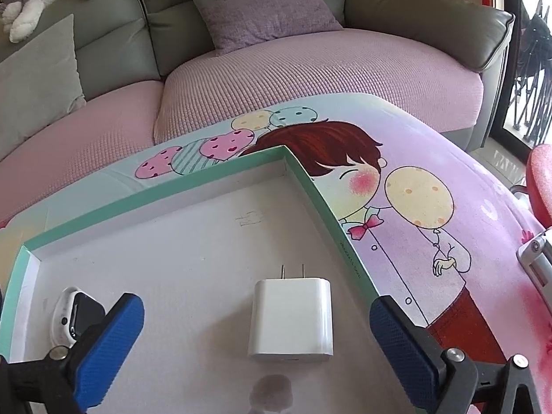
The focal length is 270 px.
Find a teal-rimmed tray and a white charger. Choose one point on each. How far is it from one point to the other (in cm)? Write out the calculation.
Teal-rimmed tray: at (157, 210), depth: about 23.0 cm
White charger: at (290, 322), depth: about 12.6 cm
Offset in the image plane: about 11.9 cm
Depth offset = 23.0 - 12.6 = 10.4 cm
Distance = sqrt(offset in the image plane^2 + depth offset^2) = sqrt(11.9^2 + 10.4^2) = 15.8 cm
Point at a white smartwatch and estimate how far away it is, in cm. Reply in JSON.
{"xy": [73, 313], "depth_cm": 14.2}
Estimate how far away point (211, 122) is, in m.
0.406
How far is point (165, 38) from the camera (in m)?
0.719
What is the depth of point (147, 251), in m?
0.210
